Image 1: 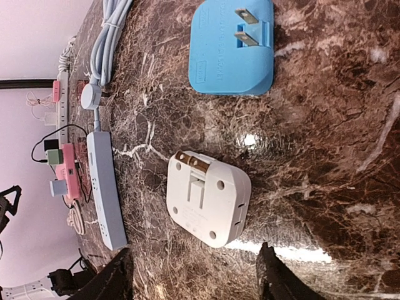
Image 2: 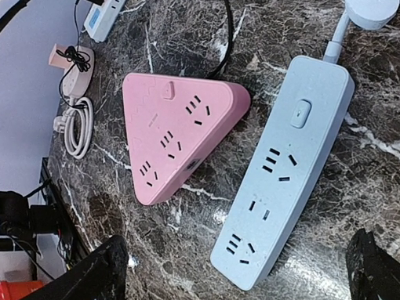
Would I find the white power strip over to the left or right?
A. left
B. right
B
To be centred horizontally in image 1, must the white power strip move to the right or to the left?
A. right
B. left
A
